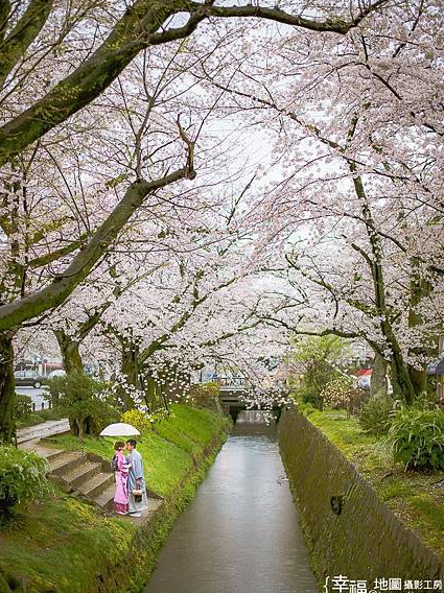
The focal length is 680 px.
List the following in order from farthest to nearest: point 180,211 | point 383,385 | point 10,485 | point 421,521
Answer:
1. point 383,385
2. point 180,211
3. point 10,485
4. point 421,521

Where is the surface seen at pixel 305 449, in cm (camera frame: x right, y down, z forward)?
(245, 448, 1984)

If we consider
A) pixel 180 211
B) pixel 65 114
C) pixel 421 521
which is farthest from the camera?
pixel 180 211

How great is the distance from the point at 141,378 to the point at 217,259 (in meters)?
8.80

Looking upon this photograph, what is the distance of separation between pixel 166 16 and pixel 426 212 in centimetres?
681

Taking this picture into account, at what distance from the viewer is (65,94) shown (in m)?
5.42

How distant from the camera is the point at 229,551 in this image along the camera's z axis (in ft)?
43.6

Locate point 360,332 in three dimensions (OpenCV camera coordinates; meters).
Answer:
(3.08, 0.80, 15.04)

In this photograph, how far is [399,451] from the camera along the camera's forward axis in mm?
10163

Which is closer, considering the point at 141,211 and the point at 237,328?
the point at 141,211

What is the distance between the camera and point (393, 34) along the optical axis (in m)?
7.10

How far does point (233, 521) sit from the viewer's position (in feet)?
52.4

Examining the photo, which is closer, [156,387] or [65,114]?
[65,114]

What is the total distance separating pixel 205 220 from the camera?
1643 cm

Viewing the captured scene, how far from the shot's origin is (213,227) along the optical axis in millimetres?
16646

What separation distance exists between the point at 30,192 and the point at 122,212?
538 cm

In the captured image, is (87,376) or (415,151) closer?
(415,151)

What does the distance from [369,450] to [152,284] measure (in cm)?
905

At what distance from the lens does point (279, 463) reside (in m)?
26.4

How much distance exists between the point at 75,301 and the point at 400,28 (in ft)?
34.2

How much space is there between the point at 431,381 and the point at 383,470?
931 cm

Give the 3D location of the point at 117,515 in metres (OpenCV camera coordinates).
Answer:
(-1.93, 4.05, 12.55)

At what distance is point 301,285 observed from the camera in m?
19.5
